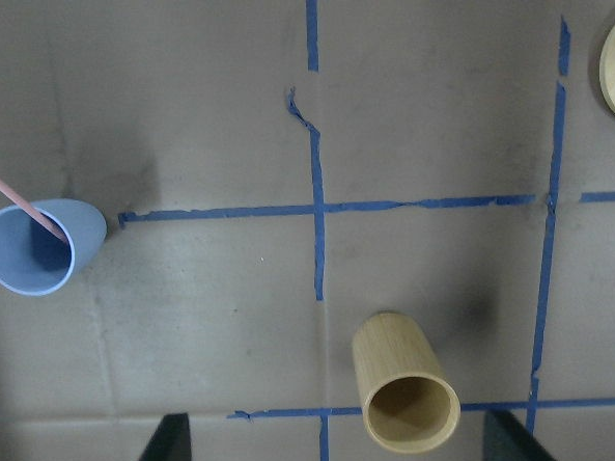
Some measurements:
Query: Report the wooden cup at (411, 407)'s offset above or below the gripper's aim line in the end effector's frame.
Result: Down 124 millimetres
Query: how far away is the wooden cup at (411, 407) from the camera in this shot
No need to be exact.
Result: Approximately 465 millimetres
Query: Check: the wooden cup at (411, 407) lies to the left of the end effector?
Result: No
